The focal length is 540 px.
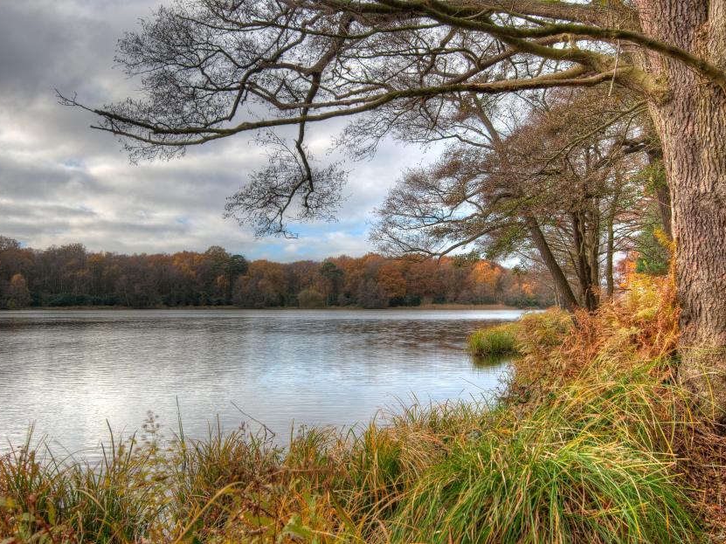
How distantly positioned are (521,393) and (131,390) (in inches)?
391

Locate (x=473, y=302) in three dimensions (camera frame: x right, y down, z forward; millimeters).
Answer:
(15704, 4375, 77334)

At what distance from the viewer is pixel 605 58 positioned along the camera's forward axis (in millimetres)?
4925

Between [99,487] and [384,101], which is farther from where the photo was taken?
[384,101]

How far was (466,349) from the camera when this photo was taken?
69.6ft

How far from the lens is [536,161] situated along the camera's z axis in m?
8.84

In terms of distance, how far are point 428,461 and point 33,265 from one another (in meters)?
77.3

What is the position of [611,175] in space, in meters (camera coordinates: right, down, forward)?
(4.34, -1.70, 9.53)

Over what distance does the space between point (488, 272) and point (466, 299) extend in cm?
1226

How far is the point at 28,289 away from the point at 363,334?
185 feet

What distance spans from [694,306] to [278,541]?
12.6 ft

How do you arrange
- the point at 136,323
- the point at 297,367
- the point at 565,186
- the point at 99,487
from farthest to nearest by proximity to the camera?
1. the point at 136,323
2. the point at 297,367
3. the point at 565,186
4. the point at 99,487

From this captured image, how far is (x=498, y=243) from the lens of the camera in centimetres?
1240

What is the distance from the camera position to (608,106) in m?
8.00

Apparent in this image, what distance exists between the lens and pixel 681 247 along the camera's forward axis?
449cm

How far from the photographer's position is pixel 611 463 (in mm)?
2935

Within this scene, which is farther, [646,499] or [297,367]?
[297,367]

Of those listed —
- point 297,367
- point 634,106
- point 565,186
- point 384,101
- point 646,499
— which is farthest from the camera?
point 297,367

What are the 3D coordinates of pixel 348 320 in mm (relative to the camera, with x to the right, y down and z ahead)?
(-1394, 4463, 49949)

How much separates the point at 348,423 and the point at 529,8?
6.62 m

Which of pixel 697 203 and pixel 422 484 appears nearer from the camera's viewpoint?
pixel 422 484

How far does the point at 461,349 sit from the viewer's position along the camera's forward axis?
2141 cm

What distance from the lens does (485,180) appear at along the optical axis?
1116cm
